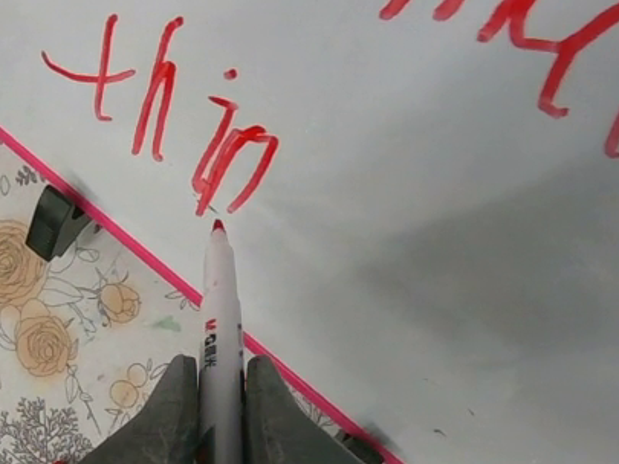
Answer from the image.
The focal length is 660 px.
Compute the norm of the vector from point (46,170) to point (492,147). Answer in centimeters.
They're about 17.8cm apart.
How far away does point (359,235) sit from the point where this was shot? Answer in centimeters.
About 18.7cm.
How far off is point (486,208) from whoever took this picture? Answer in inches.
Somewhere near 6.4in.
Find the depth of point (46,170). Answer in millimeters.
Point (46,170) sits about 257mm away.
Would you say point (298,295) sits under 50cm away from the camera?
Yes
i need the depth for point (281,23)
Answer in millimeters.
That's 168mm.
